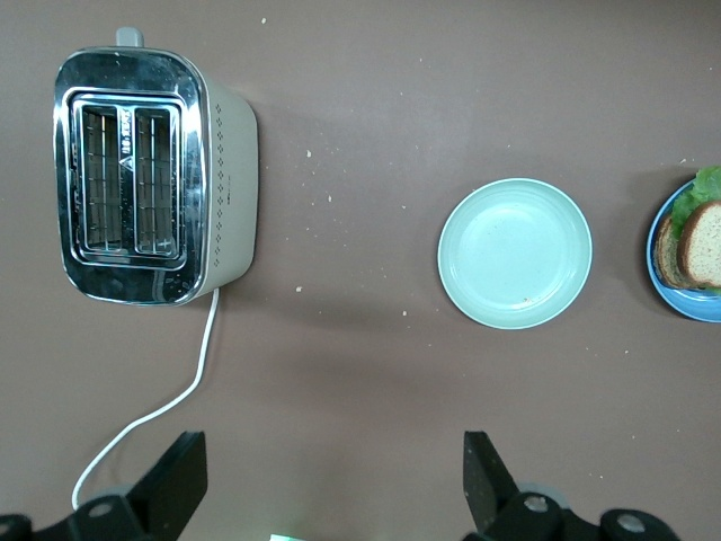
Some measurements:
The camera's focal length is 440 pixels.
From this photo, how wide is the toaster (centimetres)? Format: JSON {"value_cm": 21.0}
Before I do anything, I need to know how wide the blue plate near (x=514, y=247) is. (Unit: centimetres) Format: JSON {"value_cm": 19.8}
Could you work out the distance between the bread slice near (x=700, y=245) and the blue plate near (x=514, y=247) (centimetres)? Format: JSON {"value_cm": 21.2}
